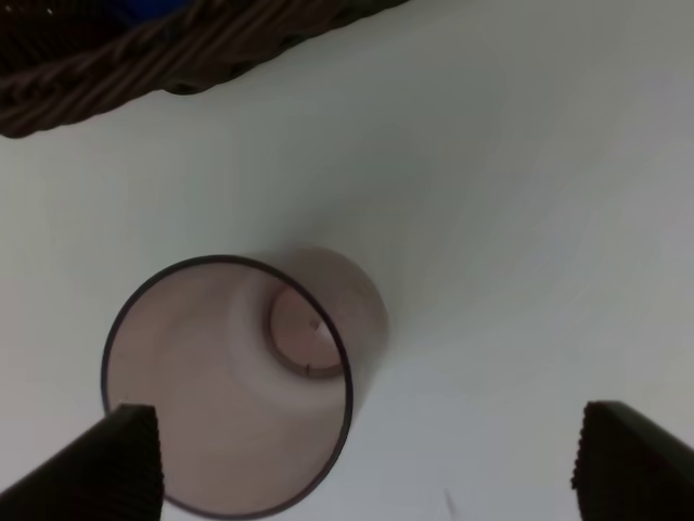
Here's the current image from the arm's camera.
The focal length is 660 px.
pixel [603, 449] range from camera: 10 cm.
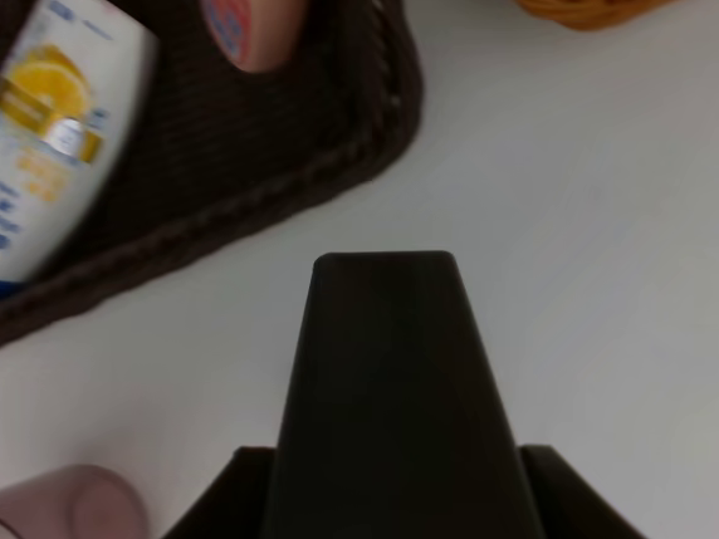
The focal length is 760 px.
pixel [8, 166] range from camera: 34 cm.
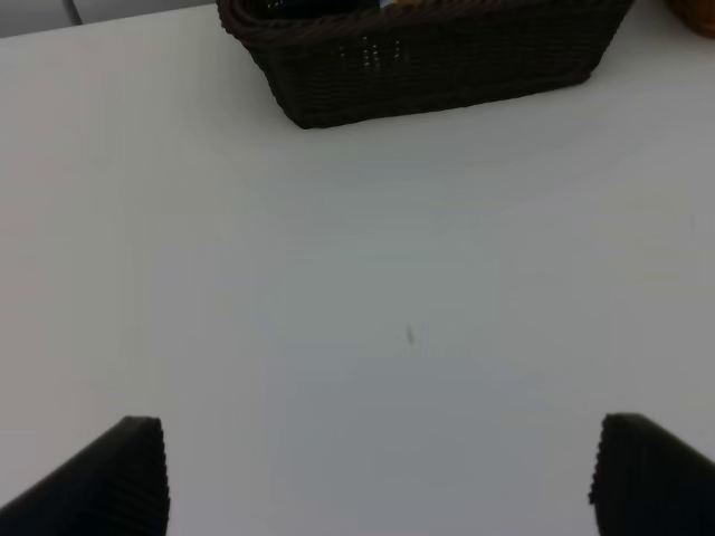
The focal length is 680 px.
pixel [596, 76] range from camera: 54 cm.
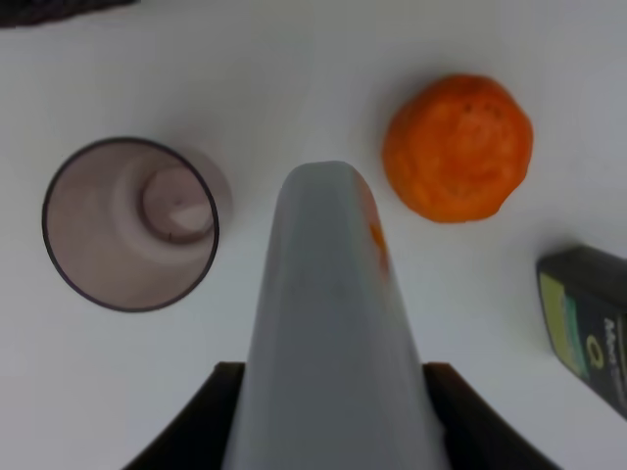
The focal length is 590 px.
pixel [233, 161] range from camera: 34 cm.
